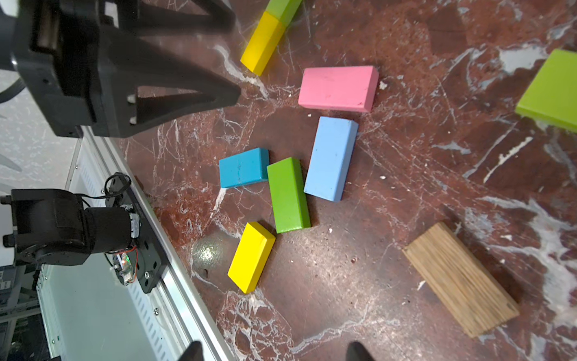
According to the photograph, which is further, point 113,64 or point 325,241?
point 325,241

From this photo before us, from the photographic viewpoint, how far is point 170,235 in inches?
14.55

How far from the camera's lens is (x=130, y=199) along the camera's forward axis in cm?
42.2

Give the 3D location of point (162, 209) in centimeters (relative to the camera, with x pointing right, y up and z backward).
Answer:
(-18.2, -4.0, -38.5)

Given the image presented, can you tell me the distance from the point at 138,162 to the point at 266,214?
0.277 metres

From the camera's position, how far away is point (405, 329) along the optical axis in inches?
7.74

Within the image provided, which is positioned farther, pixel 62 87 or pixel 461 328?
pixel 461 328

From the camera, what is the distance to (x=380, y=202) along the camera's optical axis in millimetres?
213

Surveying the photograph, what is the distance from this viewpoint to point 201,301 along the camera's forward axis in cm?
32.4

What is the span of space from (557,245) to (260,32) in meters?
0.273

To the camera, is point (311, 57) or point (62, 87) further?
point (311, 57)

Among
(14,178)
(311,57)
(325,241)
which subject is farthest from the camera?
(14,178)

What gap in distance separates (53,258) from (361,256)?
0.360 m

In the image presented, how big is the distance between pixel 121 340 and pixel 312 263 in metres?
0.394

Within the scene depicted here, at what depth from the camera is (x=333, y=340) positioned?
22.6 centimetres

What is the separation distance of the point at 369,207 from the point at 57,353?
0.822m

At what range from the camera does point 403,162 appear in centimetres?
20.6

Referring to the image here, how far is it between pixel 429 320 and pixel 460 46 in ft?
0.565

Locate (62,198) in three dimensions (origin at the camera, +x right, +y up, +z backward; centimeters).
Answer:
(-28.8, -2.2, -33.2)

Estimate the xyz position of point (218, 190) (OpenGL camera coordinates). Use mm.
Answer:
(-83, -12, -319)

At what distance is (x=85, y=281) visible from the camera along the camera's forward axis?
530mm

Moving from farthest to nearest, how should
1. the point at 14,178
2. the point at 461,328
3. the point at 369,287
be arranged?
the point at 14,178 > the point at 369,287 > the point at 461,328

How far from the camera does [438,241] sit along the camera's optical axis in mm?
177
